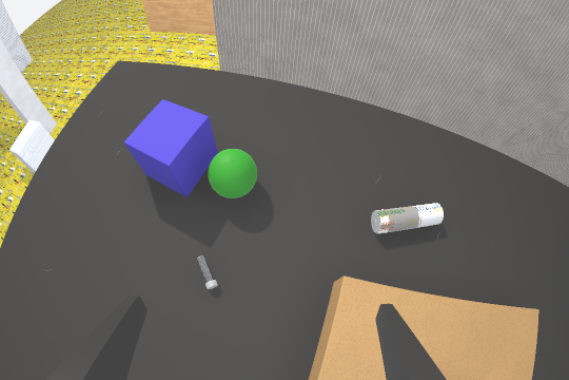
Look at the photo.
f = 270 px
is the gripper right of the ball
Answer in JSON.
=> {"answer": true}
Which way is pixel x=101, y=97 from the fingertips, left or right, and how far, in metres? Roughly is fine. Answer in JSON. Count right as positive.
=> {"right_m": -0.25}
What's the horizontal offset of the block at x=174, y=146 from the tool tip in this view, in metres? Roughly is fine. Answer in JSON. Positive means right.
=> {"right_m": -0.08}
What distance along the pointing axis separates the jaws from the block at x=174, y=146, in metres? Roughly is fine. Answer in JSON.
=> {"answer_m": 0.13}
